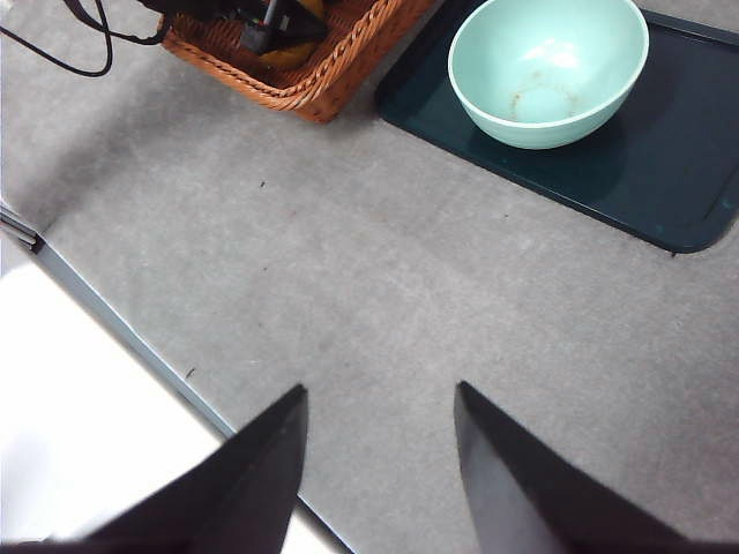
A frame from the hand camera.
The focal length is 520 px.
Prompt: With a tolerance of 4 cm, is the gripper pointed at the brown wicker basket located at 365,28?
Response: no

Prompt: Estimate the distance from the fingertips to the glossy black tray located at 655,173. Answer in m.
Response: 0.291 m

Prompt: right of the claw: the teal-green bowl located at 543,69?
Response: yes

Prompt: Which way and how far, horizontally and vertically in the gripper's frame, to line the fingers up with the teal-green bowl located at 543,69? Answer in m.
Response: right by 0.120 m, then up by 0.074 m

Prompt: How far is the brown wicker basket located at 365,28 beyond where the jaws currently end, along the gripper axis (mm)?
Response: 309 mm

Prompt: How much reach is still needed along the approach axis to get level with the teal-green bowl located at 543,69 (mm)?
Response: 307 mm

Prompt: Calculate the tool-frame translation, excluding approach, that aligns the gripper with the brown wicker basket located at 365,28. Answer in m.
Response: left by 0.010 m, then up by 0.102 m

